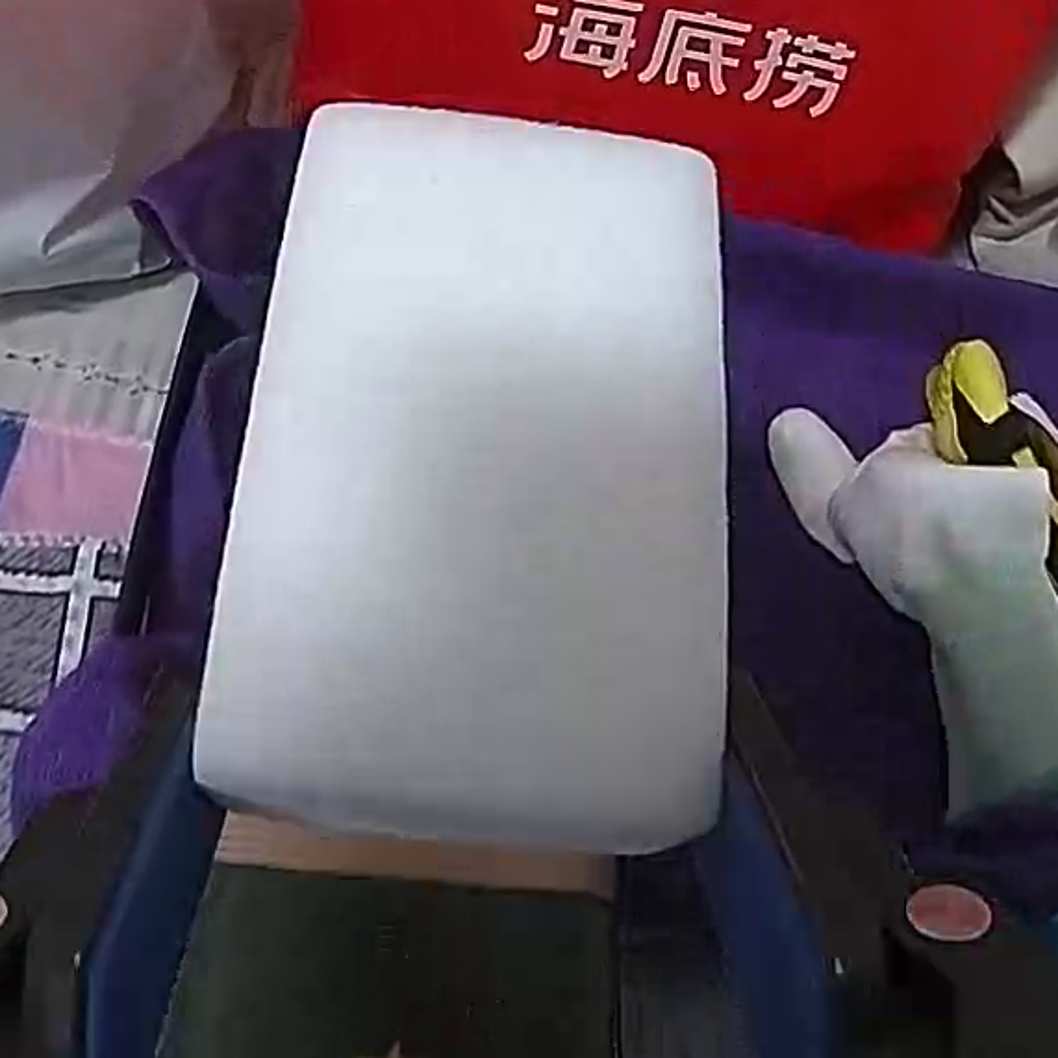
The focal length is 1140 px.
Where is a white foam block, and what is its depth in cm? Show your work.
Pixel: (478, 473)
Edges: (239, 458), (724, 507)
Size in the image = √((724 - 239)² + (507 - 458)²) = 487 px
Actual size ≈ 4.9 cm
Distance from the camera = focal length × actual size / size in the image = 1140 × 4.9 / 487 = 11.5 cm
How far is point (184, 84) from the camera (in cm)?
32.4
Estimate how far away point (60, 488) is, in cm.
29.4
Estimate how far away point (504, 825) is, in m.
0.10
